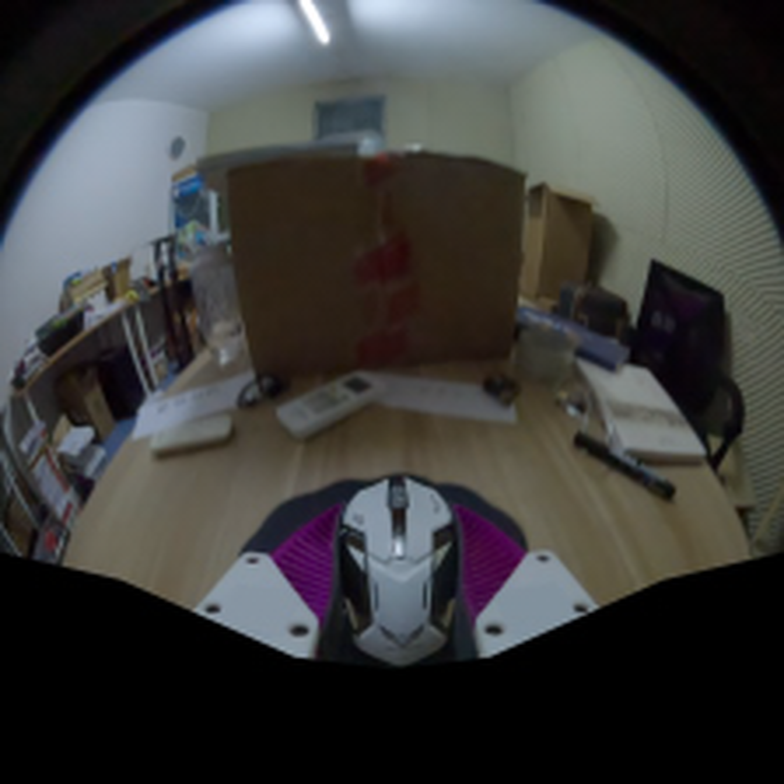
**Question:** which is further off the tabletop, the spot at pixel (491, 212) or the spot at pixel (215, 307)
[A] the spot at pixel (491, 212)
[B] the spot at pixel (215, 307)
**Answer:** [A] the spot at pixel (491, 212)

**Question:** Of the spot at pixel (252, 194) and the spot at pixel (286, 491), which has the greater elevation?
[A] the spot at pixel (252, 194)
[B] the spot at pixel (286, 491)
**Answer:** [A] the spot at pixel (252, 194)

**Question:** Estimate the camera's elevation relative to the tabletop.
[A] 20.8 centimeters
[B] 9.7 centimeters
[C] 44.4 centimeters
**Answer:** [A] 20.8 centimeters

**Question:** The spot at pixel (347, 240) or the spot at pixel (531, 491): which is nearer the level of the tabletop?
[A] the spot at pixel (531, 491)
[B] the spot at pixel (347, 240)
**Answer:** [A] the spot at pixel (531, 491)

